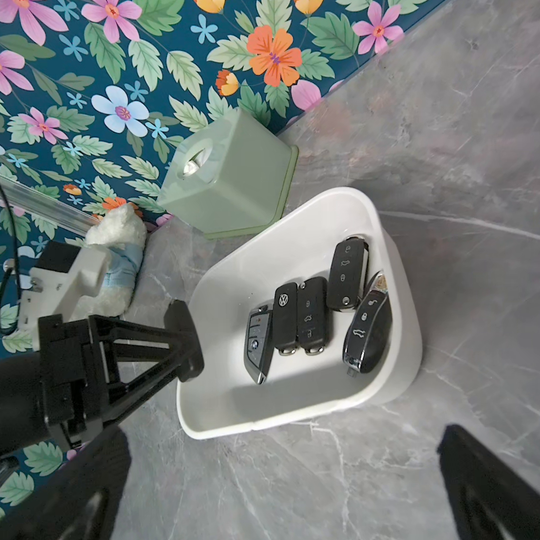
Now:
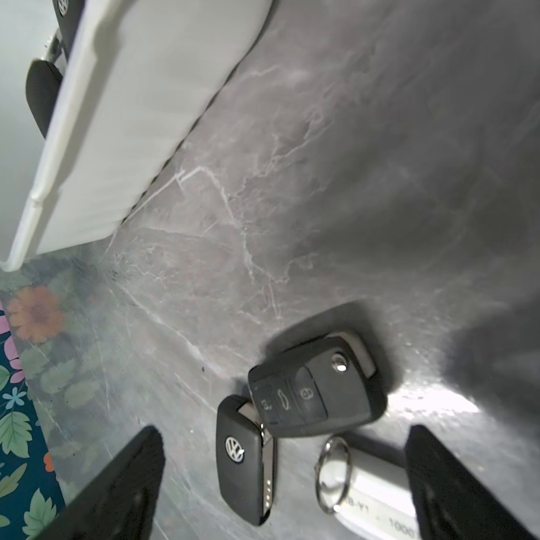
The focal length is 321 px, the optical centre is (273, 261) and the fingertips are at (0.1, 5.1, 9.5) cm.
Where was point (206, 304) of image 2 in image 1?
[299, 524]
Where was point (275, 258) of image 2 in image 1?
[366, 524]
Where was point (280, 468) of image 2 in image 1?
out of view
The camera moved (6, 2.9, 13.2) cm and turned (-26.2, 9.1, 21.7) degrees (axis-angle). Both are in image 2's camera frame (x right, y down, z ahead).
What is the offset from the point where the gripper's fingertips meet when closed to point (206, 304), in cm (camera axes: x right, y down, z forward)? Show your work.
In image 1: (299, 524)
Lens distortion: small
Corrected for the turn = (299, 524) rotated by (26.2, -9.1, -21.7) degrees = (299, 324)
Shift in x = 299 - 206 = 93 px
Pixels from centre = 299 - 273 = 26 px
Depth = (focal length * move right - pixels from centre * move ahead) / shift = (321 * 6 - 26 * 13.2) / 93 = (1926 - 343.2) / 93 = 1582.8 / 93 = 17.0 cm
Right of the camera = (x - centre x) * depth / focal length = (206 - 273) * 17.0 / 321 = -3.5 cm
Down from the camera = (y - centre y) * depth / focal length = (304 - 261) * 17.0 / 321 = 2.3 cm
From the fingertips = (right, down, depth) - fingertips = (-3.5, 2.3, 17.0) - (0.1, 5.1, 9.5) = (-3.6, -2.8, 7.5) cm
If I closed now, would that point be between the fingertips? no
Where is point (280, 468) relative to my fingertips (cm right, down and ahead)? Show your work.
In image 1: out of view, so can't triangulate
Estimated depth ≈ 16.9 cm
Right of the camera ≈ 0.4 cm
Down from the camera ≈ 10.2 cm
From the fingertips = (right, down, depth) - fingertips = (0.4, 10.2, 16.9) - (0.1, 5.1, 9.5) = (0.3, 5.1, 7.4) cm
If I closed now, would that point be between the fingertips? no
